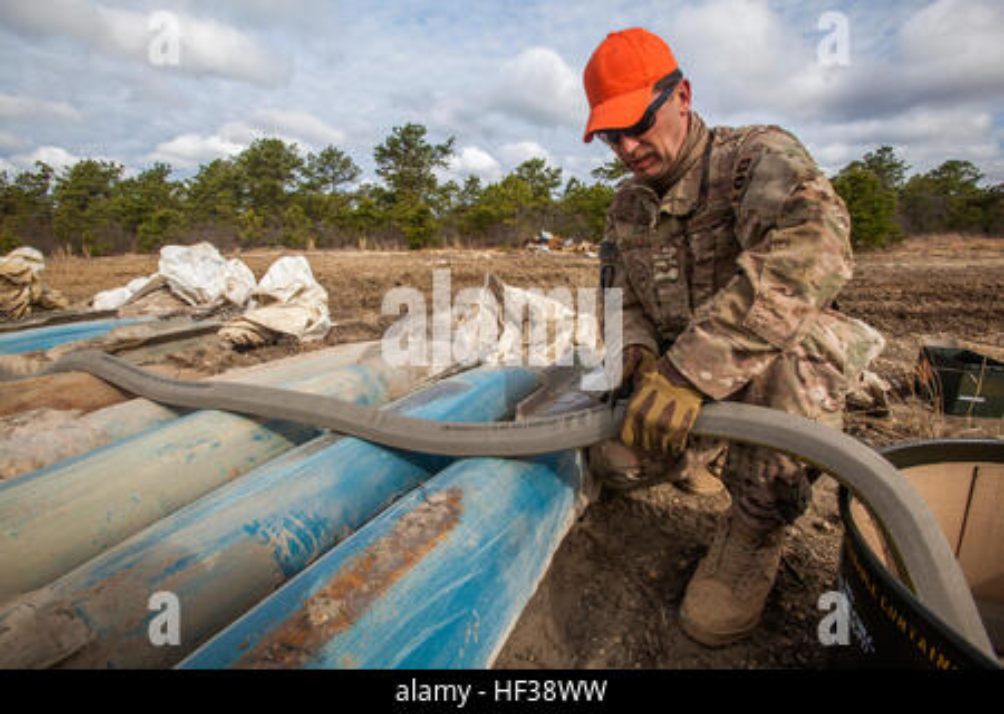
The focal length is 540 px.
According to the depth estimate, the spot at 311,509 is 1.071 metres from the camera.
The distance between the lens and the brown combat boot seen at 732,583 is 1.172 metres.
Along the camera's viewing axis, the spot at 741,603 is 1.154 metres out.
